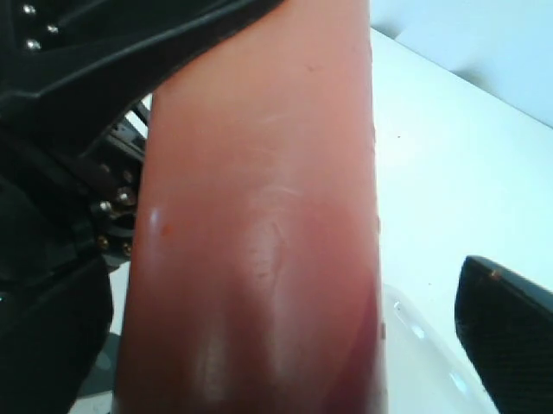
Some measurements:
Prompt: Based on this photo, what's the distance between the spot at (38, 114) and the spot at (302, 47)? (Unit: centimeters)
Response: Approximately 6.4 centimeters.

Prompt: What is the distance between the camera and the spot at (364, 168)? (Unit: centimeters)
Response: The spot at (364, 168) sits about 10.8 centimeters away.

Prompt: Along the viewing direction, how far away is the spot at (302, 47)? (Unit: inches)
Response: It's about 4.3 inches away.

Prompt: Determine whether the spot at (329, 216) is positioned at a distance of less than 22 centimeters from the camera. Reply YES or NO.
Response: YES.

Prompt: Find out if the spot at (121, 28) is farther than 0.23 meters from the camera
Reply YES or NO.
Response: NO.

